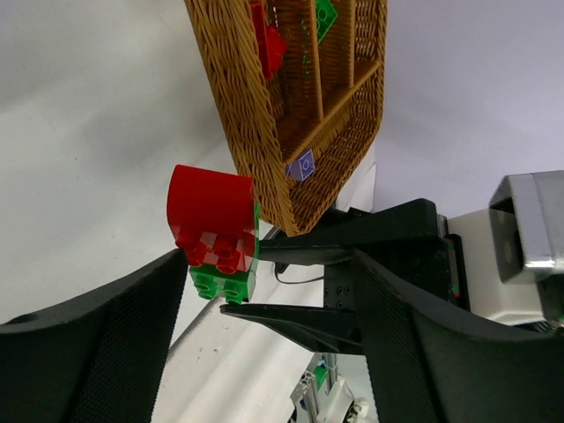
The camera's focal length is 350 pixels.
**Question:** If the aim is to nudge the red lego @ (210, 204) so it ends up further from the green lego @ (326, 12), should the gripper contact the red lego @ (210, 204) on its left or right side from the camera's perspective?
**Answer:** right

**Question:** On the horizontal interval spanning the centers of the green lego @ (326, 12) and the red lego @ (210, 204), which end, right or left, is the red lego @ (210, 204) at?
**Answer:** left

